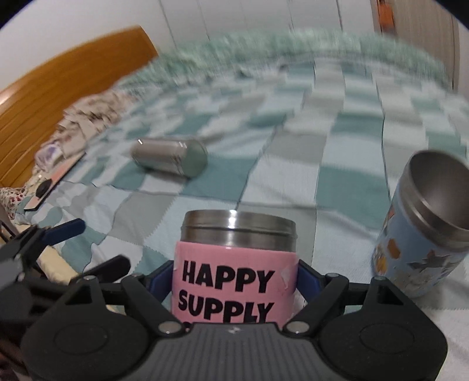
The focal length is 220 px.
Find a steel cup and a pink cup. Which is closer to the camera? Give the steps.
Steel cup: pixel (170, 159), depth ≈ 33.1 cm
Pink cup: pixel (236, 264), depth ≈ 9.6 cm
Depths: 9.6 < 33.1
Closer to the camera: pink cup
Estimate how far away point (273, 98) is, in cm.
50.6
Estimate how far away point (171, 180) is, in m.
0.360
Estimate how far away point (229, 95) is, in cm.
59.3
